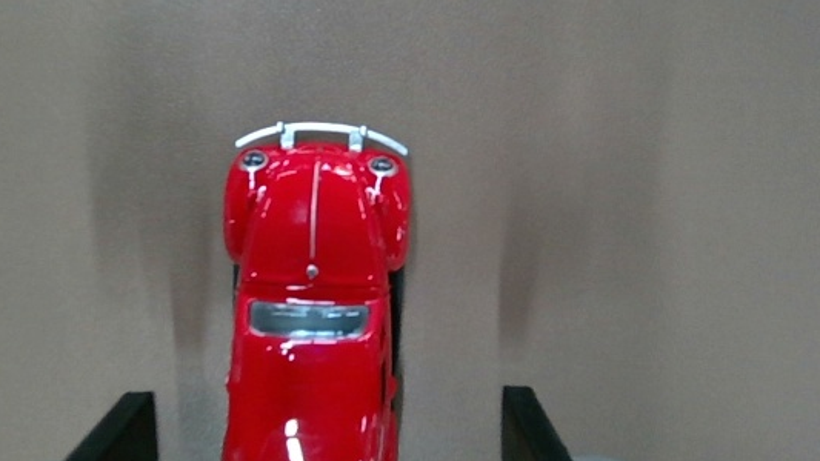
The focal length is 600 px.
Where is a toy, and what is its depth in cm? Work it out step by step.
Position in the image: (314, 209)
Opposite edges: (233, 330), (396, 331)
Apparent size = √((396 - 233)² + (331 - 330)²) = 163 px
Real size ≈ 3.7 cm
Distance = focal length · real size / apparent size = 600 · 3.7 / 163 = 13.6 cm
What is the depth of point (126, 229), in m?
0.156
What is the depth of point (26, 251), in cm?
15.6
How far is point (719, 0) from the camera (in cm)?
15.2
